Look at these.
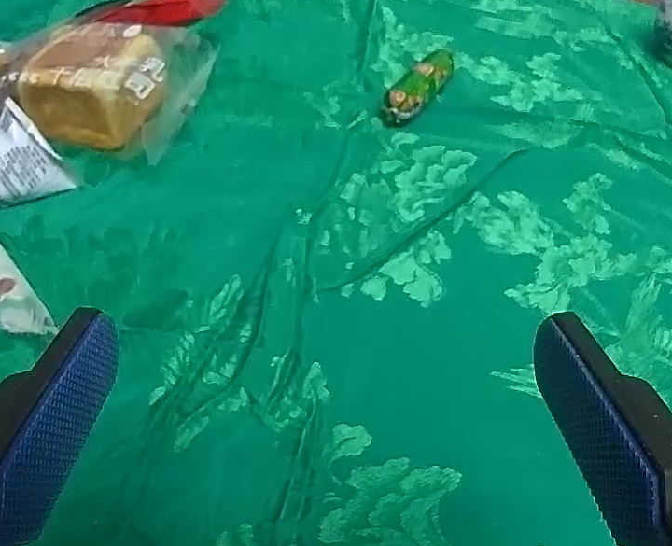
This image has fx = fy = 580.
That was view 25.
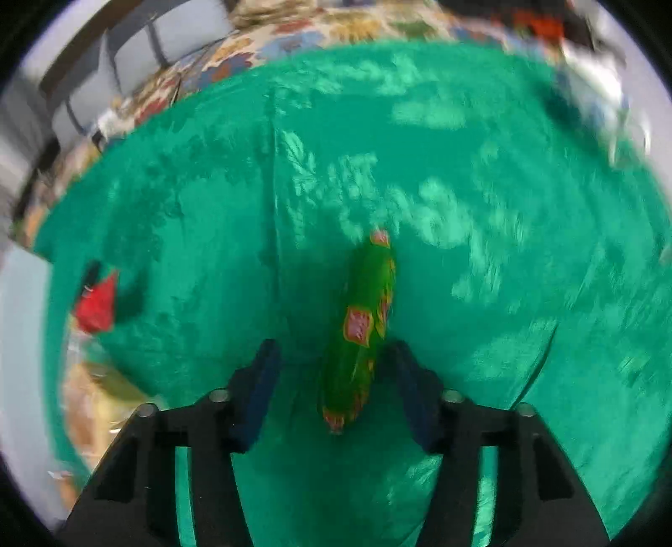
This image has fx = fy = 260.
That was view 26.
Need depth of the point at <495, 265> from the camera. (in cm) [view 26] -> About 12.8 centimeters.
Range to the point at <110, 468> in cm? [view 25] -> Its depth is about 18.8 centimeters.
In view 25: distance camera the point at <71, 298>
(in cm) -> About 23.8 centimeters from the camera.
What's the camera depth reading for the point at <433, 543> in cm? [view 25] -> I'd estimate 18.0 centimeters.
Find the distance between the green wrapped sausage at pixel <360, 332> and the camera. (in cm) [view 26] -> Close to 11.1 centimeters.
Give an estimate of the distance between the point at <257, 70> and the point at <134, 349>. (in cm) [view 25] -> ~24.5 centimeters
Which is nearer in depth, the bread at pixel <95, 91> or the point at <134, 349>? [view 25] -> Looks like the point at <134, 349>.
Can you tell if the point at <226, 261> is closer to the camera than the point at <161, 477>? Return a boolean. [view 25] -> false
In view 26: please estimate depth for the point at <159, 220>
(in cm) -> About 18.9 centimeters.
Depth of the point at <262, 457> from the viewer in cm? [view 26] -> I'd estimate 11.8 centimeters.
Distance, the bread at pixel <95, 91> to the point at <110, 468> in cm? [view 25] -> I get 20.0 centimeters.
